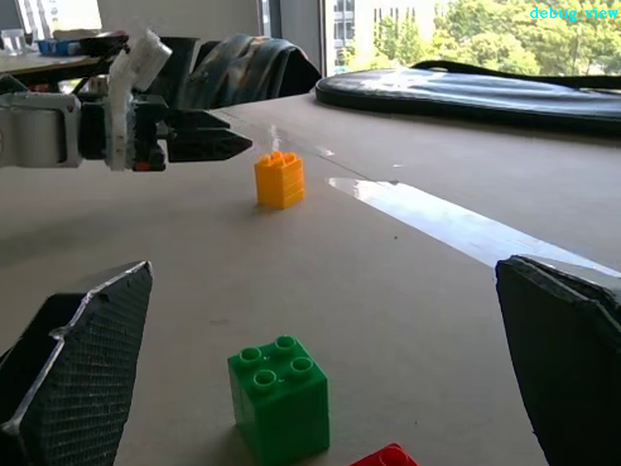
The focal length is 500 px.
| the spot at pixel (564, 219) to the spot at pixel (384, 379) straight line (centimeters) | 22 |
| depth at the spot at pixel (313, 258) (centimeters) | 36 |
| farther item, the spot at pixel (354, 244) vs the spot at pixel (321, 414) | spot at pixel (354, 244) |
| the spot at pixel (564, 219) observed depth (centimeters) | 38 |
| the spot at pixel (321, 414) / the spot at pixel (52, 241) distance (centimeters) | 30 |
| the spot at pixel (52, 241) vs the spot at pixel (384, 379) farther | spot at pixel (52, 241) |
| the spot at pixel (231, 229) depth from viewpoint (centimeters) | 40 |
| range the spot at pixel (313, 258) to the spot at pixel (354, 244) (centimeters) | 3 |
